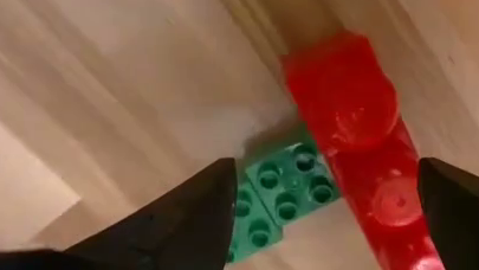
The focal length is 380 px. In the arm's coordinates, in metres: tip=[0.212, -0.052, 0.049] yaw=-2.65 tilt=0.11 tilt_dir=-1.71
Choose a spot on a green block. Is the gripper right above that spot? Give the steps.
Green block: at (283, 194)
Going straight down, the gripper lands at: (323, 145)
Gap right in the picture ≈ -0.013 m
Gap up in the picture ≈ -0.031 m
Picture right, in the arm's axes = (cos(yaw), sin(yaw)) = (cos(-2.65), sin(-2.65)) = (-0.882, -0.472)
Picture up, in the arm's axes = (-sin(yaw), cos(yaw)) = (0.472, -0.882)
Move = gap right × picture right + gap up × picture up = -0.013 × (-0.882, -0.472) + (-0.031) × (0.472, -0.882) = (-0.003, 0.033) m
Goal = tip + move = (0.212, -0.052) + (-0.003, 0.033) = (0.209, -0.019) m
Length of the move = √((-0.003)² + 0.033²) = 0.033 m
Lined up (within 0.02 m)? 0.033 ≥ 0.02, so no
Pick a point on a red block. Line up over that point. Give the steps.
Red block: at (366, 160)
Going straight down, the gripper lands at: (323, 145)
Gap right in the picture ≈ 0.014 m
Gap up in the picture ≈ -0.005 m
Picture right, in the arm's axes = (cos(yaw), sin(yaw)) = (cos(-2.65), sin(-2.65)) = (-0.882, -0.472)
Picture up, in the arm's axes = (-sin(yaw), cos(yaw)) = (0.472, -0.882)
Move = gap right × picture right + gap up × picture up = 0.014 × (-0.882, -0.472) + (-0.005) × (0.472, -0.882) = (-0.015, -0.002) m
Goal = tip + move = (0.212, -0.052) + (-0.015, -0.002) = (0.197, -0.054) m
Length of the move = √((-0.015)² + (-0.002)²) = 0.015 m
Lined up before moving (within 0.02 m)? 0.015 < 0.02, so yes
